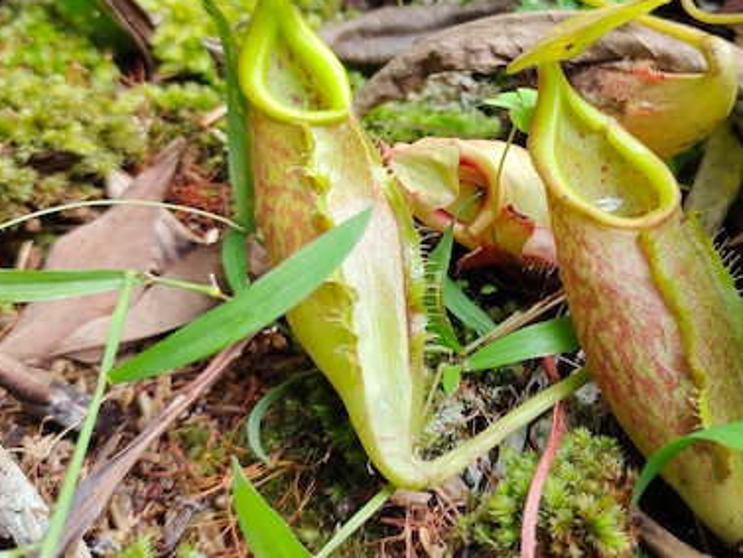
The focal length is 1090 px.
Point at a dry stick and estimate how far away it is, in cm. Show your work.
Location: (133, 452)
Edge pixels: (60, 545), (249, 338)
Apparent span = √((249 − 60)² + (545 − 338)²) = 280 px
Real span ≈ 5.8 cm
Distance from the camera = focal length × real span / apparent span = 1090 × 5.8 / 280 = 22.6 cm
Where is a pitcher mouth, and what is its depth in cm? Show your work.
Location: (596, 160)
Edge pixels: (539, 68), (659, 221)
Apparent span = √((659 − 539)² + (221 − 68)²) = 194 px
Real span ≈ 4.5 cm
Distance from the camera = focal length × real span / apparent span = 1090 × 4.5 / 194 = 25.3 cm
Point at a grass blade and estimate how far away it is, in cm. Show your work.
Location: (251, 304)
Edge pixels: (115, 381), (369, 219)
Apparent span = √((369 − 115)² + (381 − 219)²) = 301 px
Real span ≈ 5.6 cm
Distance from the camera = focal length × real span / apparent span = 1090 × 5.6 / 301 = 20.3 cm
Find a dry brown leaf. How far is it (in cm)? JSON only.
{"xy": [588, 64], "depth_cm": 29.2}
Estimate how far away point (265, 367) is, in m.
0.264
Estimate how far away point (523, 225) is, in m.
0.262
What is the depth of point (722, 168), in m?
0.303
